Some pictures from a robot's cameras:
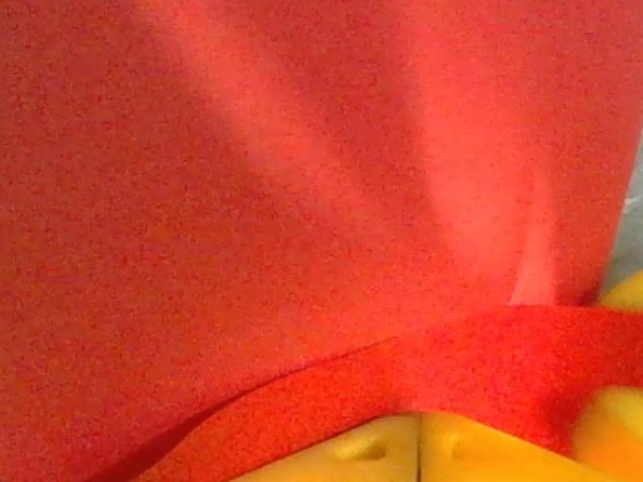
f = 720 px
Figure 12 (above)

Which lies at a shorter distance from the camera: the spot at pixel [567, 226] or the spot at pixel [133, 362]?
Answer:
spot at pixel [133, 362]
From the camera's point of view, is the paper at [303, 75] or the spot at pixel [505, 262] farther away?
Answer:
spot at pixel [505, 262]
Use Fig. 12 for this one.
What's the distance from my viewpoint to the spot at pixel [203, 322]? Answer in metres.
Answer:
0.068
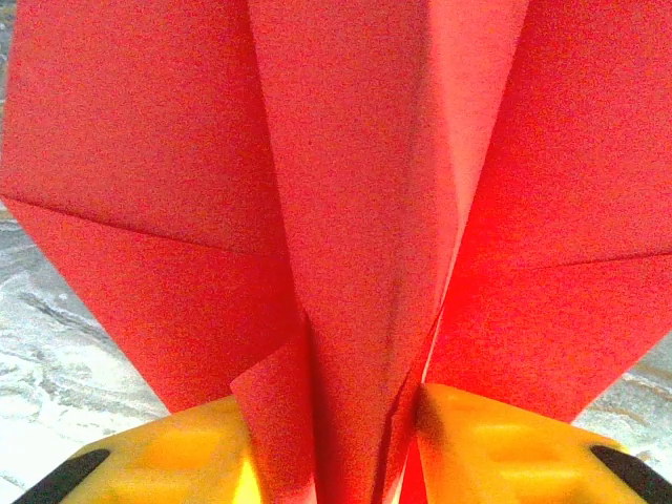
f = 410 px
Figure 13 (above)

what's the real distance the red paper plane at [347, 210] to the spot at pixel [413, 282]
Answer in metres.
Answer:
0.017
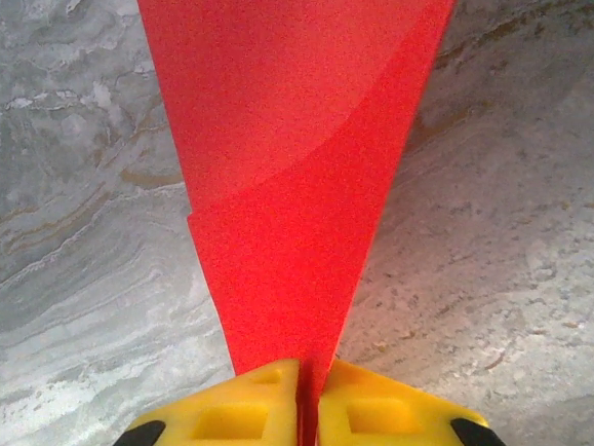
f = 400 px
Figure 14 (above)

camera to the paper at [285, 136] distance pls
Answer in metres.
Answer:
0.113
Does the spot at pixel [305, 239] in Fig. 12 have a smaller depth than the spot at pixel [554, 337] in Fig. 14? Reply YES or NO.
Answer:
YES
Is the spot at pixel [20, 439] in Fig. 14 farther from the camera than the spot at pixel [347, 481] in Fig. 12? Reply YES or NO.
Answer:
YES
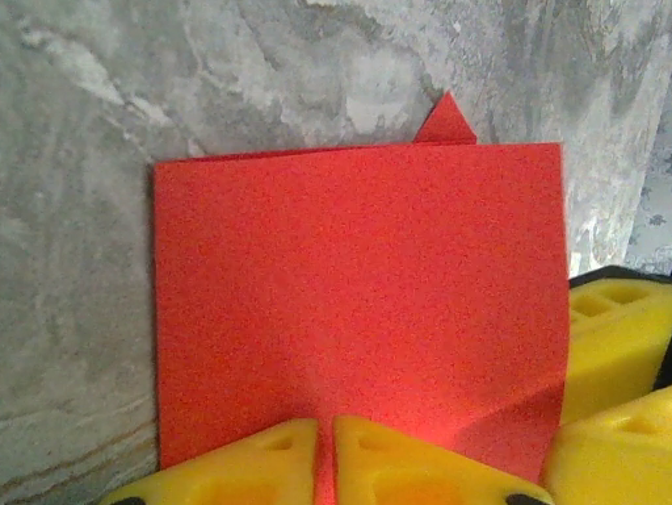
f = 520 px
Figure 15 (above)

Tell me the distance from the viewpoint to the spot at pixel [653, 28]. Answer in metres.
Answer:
0.312
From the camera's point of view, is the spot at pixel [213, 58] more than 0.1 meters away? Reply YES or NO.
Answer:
NO
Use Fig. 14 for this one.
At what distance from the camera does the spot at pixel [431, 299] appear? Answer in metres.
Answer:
0.101
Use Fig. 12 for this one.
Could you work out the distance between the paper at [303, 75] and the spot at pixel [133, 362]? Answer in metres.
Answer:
0.029
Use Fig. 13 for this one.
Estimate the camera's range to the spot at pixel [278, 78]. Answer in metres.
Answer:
0.066
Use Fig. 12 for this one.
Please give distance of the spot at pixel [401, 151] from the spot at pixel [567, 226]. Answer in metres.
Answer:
0.043
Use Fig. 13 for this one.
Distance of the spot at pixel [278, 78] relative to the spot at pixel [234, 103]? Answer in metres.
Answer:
0.014
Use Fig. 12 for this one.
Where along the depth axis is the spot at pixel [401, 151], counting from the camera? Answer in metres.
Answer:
0.078
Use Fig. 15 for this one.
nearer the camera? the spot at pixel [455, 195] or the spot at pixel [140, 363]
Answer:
spot at pixel [140, 363]
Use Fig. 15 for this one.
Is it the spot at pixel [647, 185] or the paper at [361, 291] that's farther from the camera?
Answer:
spot at pixel [647, 185]
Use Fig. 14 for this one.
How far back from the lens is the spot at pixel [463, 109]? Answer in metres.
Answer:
0.102
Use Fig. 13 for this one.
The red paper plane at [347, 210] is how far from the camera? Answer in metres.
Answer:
0.068
